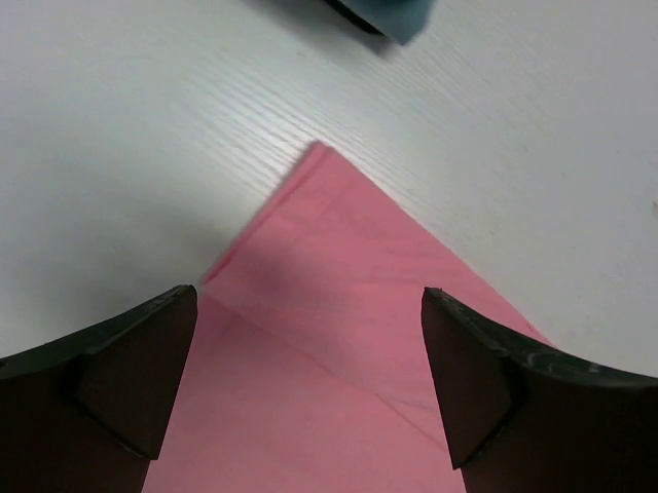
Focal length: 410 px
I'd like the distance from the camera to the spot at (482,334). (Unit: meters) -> 0.096 meters
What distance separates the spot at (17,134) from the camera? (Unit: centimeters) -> 20.8 centimeters
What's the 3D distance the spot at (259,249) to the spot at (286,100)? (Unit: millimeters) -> 89 millimeters
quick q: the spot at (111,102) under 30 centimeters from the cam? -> Yes
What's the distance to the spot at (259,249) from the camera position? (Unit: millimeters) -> 243 millimeters
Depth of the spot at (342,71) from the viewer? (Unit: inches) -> 9.4 inches
